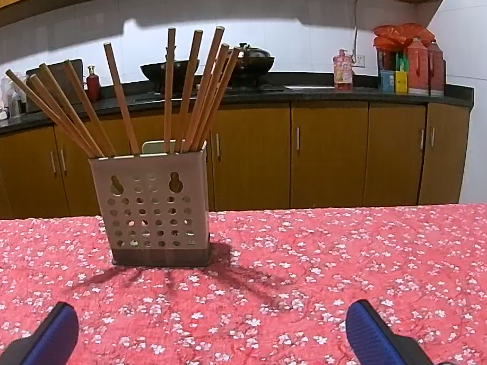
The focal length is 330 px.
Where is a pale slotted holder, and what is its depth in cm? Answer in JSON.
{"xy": [154, 196], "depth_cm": 36.2}
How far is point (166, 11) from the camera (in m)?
1.70
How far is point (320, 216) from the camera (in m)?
0.51
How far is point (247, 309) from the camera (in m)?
0.32
